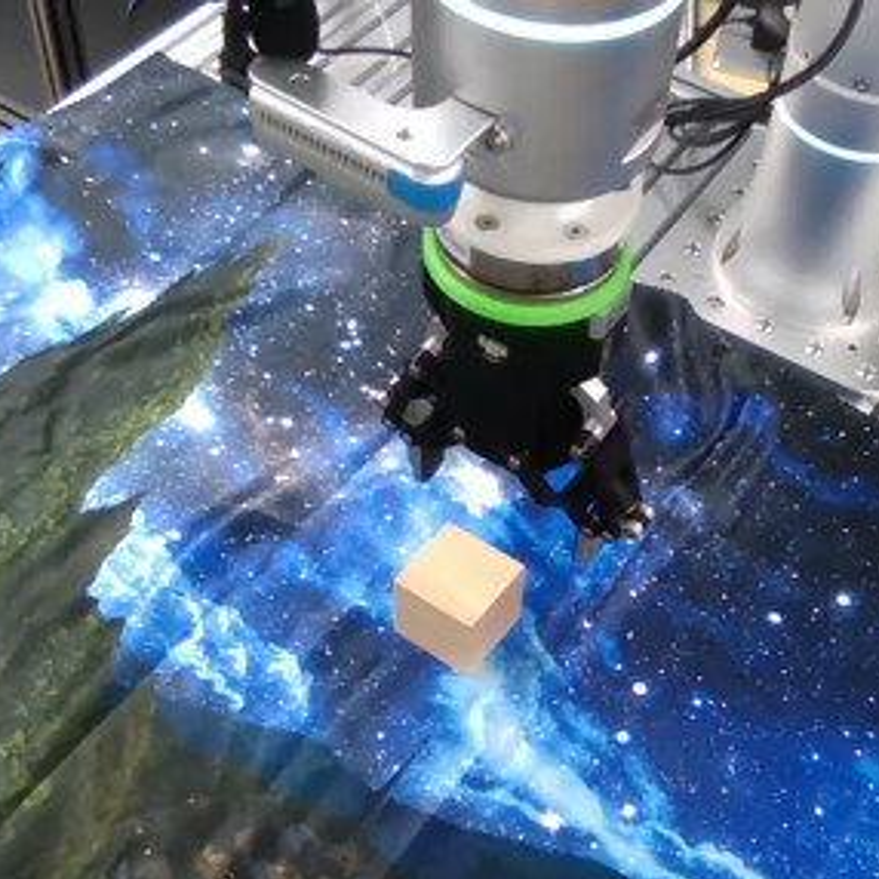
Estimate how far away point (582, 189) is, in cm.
52.0
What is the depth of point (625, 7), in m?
0.46
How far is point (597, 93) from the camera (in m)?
0.49
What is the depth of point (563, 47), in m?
0.48
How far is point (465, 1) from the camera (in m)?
0.46
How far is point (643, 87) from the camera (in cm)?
49.9
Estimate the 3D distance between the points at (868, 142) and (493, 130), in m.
0.57
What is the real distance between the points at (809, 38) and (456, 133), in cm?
55.4
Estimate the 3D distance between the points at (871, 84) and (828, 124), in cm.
4.7
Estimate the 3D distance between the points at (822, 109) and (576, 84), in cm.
56.3
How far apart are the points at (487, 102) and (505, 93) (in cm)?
0.9
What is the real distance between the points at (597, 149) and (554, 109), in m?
0.03
